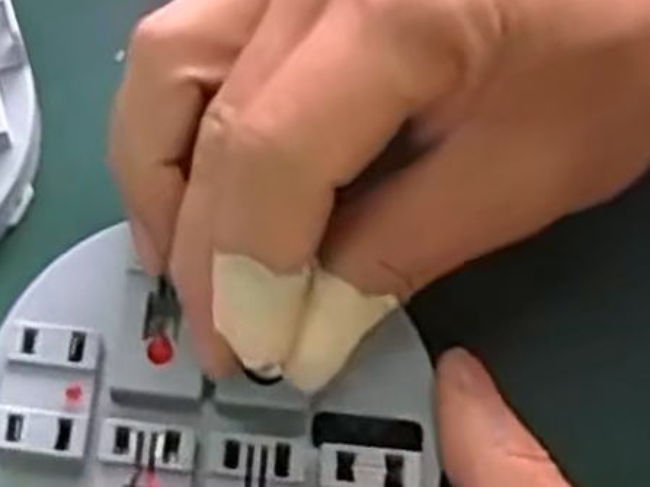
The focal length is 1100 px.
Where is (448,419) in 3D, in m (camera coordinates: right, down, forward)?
(0.026, 0.038, 0.250)

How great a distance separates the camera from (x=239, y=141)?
0.207 m

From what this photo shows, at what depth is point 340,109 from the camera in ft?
0.669

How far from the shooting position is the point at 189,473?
0.237 m

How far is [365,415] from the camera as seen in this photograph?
0.841ft

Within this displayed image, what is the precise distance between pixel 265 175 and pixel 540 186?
2.64 inches

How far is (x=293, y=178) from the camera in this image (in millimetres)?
203

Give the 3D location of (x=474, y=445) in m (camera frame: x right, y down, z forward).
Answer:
(0.031, 0.043, 0.245)

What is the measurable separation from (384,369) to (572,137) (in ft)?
0.220

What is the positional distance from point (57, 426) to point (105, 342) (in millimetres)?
22

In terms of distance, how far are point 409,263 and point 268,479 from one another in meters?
0.055

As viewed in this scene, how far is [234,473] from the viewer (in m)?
0.238

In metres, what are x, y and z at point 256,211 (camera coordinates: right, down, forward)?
(-0.013, -0.006, 0.205)

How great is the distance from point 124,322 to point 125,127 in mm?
45

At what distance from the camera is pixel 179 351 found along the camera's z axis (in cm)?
24.9

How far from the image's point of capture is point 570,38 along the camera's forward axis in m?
0.222

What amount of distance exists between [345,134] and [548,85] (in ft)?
0.156

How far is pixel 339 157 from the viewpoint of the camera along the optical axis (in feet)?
0.671
